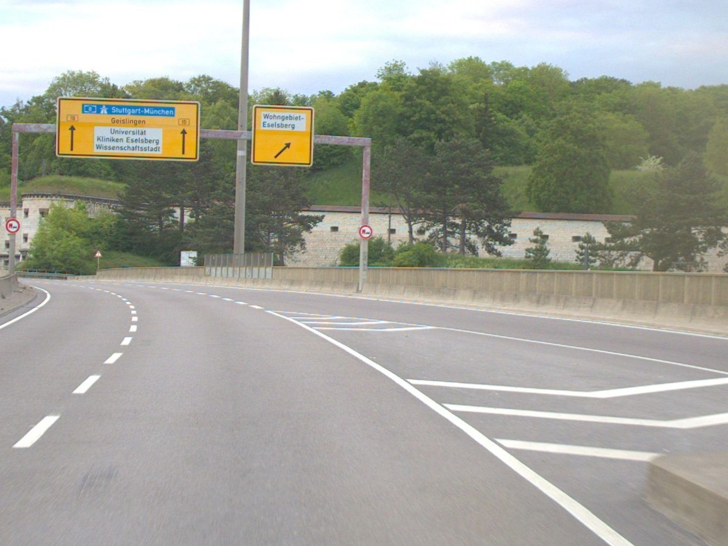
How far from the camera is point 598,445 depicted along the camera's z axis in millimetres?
15636

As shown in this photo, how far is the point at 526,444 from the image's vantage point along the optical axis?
15709mm

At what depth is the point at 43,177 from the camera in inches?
3008

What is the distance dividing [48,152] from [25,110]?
6.28ft

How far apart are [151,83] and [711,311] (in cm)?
3981

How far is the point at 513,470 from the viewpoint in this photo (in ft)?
45.1

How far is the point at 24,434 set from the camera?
16170 millimetres

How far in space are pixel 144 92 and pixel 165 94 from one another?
2.80 ft

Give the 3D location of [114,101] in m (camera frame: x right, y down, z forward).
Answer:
(-10.09, -6.93, 76.65)

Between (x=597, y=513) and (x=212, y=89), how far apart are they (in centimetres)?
6669

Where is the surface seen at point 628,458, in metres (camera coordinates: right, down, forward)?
(2.03, 1.42, 14.63)

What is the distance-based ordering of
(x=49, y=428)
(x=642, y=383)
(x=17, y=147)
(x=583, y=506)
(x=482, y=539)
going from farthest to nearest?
(x=17, y=147) → (x=642, y=383) → (x=49, y=428) → (x=583, y=506) → (x=482, y=539)

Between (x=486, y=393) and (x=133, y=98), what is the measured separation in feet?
187

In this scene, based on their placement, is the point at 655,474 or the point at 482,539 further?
the point at 655,474

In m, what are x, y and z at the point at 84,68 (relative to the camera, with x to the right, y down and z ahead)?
(-11.28, -8.20, 76.23)

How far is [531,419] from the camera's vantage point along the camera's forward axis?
18178mm

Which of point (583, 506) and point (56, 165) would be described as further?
point (56, 165)

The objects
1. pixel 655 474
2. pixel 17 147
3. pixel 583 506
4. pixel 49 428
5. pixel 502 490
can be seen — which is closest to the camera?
pixel 583 506

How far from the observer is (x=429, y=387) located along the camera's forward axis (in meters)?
22.1

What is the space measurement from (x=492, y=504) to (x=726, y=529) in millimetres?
2119

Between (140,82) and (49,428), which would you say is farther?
(140,82)

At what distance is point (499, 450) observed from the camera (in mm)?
15127

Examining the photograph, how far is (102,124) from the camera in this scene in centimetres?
7656
